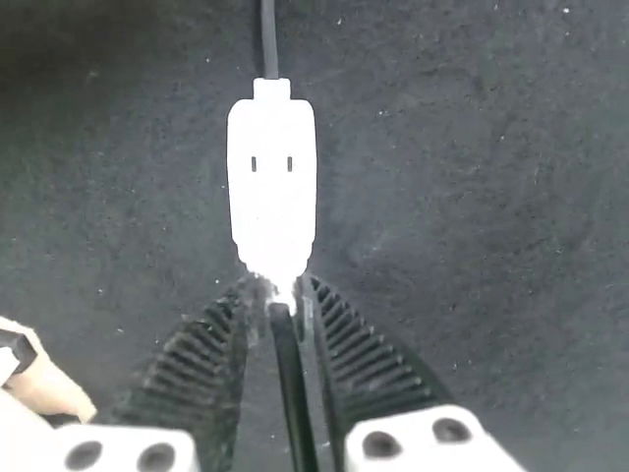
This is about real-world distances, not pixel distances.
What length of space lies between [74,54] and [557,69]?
0.535 feet

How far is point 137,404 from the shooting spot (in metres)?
0.084

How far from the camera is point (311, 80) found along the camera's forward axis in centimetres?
15.4

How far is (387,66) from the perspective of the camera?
0.152 meters

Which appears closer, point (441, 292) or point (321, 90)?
point (321, 90)

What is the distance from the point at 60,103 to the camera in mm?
155

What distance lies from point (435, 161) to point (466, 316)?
0.075m

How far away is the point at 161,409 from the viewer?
0.275 ft

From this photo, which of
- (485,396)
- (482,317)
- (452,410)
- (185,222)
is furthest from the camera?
(485,396)

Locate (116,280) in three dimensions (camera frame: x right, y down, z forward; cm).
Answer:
(-7.9, 2.1, 18.4)

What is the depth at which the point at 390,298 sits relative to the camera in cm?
19.4

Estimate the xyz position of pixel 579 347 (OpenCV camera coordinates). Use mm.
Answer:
(125, 55, 208)

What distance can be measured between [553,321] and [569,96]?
0.100 metres

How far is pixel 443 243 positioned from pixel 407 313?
0.036m

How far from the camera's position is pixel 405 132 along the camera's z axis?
0.532 ft

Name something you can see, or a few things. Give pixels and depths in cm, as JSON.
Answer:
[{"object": "white two-slot socket", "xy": [272, 188], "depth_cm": 13.7}]

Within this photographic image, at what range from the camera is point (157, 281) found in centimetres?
18.5

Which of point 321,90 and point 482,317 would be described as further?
point 482,317
